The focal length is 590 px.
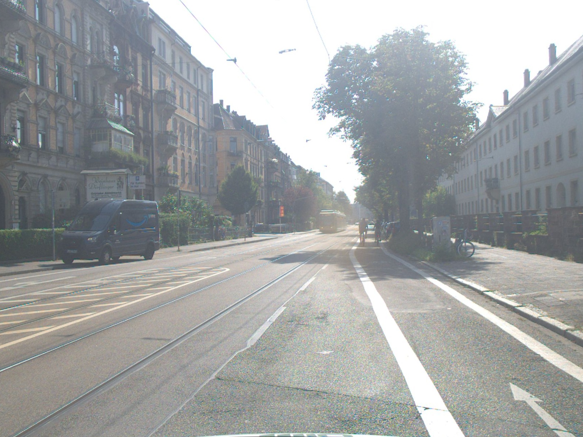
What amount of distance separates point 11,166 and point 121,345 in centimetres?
2850

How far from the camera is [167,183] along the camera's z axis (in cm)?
5504

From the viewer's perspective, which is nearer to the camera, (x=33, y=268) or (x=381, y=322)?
(x=381, y=322)

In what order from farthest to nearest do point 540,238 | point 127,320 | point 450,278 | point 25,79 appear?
1. point 25,79
2. point 540,238
3. point 450,278
4. point 127,320

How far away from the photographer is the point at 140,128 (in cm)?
5107

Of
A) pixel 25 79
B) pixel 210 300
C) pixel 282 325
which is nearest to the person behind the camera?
pixel 282 325

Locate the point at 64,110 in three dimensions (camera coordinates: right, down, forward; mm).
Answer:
(-14836, -6715, 38040)

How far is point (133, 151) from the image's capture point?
139ft

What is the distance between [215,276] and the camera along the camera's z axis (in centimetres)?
1696

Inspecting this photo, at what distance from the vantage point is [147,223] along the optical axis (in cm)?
2741

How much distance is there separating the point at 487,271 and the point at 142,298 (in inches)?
362

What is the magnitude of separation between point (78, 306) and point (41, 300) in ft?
5.07

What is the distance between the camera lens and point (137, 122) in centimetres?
5070

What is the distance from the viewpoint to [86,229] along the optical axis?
24.2 m

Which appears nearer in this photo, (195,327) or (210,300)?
(195,327)

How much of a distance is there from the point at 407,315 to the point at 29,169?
30329 mm

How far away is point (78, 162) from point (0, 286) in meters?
26.1

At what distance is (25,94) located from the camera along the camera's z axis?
33.7 m

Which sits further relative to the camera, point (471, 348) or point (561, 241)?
point (561, 241)

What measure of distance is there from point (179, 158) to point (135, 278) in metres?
45.9

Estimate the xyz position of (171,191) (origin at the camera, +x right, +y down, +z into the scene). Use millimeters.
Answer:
(-11824, -2567, 57723)

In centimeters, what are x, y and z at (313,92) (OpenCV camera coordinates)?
(145, -775, 3794)

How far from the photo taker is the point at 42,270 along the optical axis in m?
21.4
